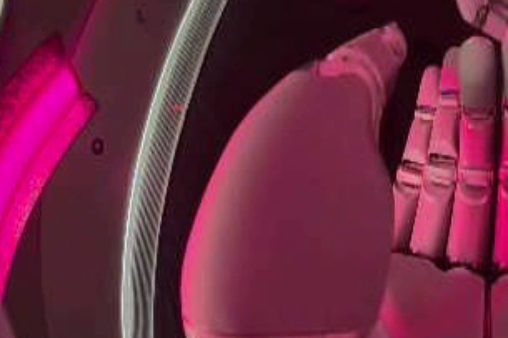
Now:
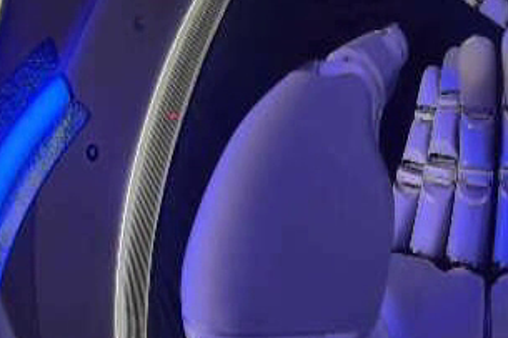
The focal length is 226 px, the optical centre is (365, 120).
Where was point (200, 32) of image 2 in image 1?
[202, 24]
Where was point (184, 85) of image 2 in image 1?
[186, 77]
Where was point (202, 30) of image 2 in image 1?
[204, 23]
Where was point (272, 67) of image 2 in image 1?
[274, 57]
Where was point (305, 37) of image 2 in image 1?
[307, 27]
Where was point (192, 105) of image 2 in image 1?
[195, 97]
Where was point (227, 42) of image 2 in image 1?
[229, 34]
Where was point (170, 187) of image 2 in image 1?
[174, 178]
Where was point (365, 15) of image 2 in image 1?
[366, 5]
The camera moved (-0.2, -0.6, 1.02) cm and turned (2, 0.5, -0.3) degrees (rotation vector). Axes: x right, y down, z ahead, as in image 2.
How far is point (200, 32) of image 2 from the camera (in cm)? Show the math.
Match in image 1: (202, 24)
Lens distortion: too large to triangulate
Estimated depth ≈ 110.6 cm
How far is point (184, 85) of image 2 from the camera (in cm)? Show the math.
Match in image 1: (186, 77)
Lens distortion: too large to triangulate
Estimated depth ≈ 100.6 cm
